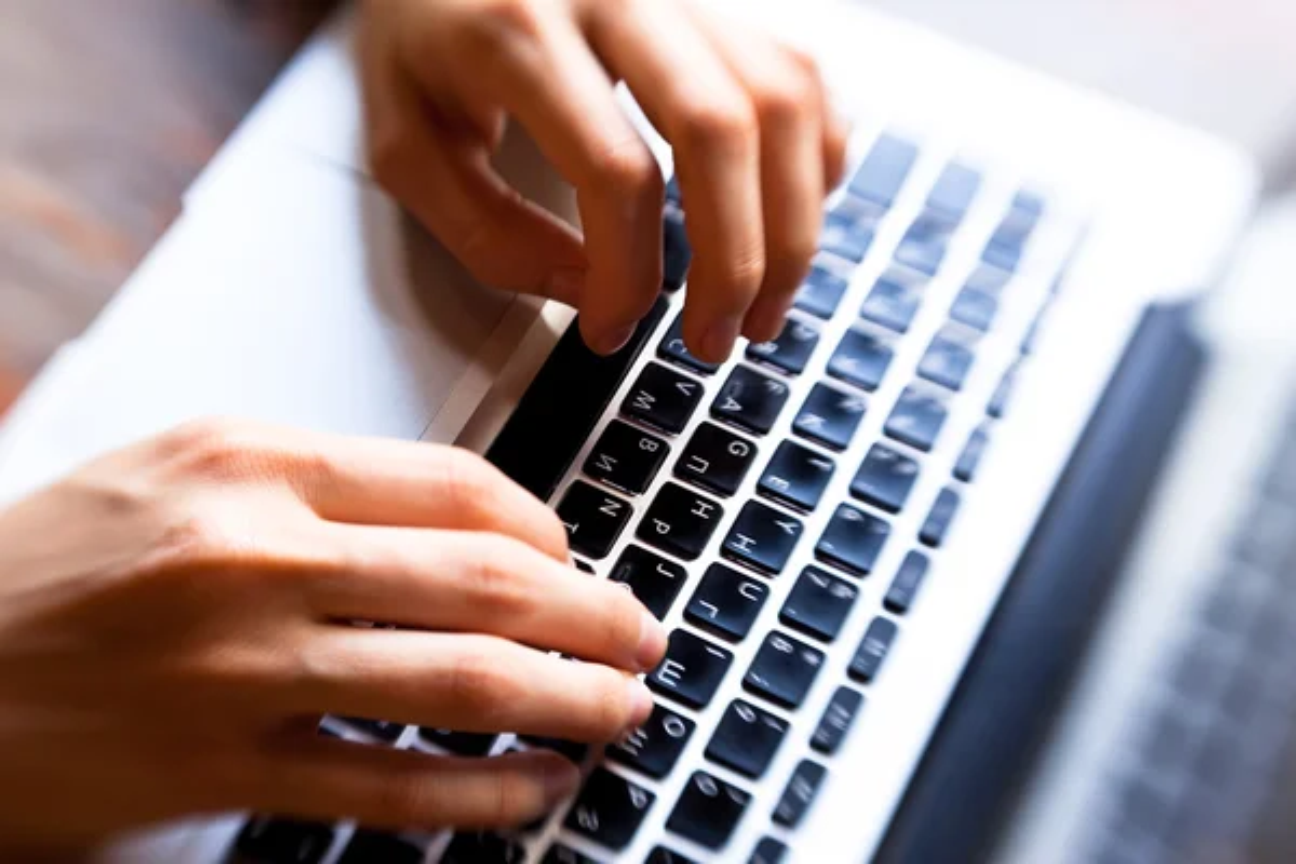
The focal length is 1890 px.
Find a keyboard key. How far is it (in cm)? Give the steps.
Pixel: (726, 603)
Endpoints: (685, 610), (767, 595)
Size in the image = √((767 - 685)² + (610 - 595)²) = 83 px
True size ≈ 1.9 cm
Distance = focal length × true size / size in the image = 1890 × 1.9 / 83 = 43.3 cm
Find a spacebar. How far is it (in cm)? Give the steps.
Pixel: (564, 407)
Endpoints: (510, 476), (659, 297)
Size in the image = √((659 - 510)² + (476 - 297)²) = 233 px
True size ≈ 5.5 cm
Distance = focal length × true size / size in the image = 1890 × 5.5 / 233 = 44.6 cm
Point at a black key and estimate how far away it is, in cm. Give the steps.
Pixel: (610, 808)
Endpoints: (567, 826), (651, 793)
Size in the image = √((651 - 567)² + (826 - 793)²) = 90 px
True size ≈ 1.9 cm
Distance = focal length × true size / size in the image = 1890 × 1.9 / 90 = 39.9 cm
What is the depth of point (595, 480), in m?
0.438
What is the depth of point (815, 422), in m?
0.449
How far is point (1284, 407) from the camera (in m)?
0.365
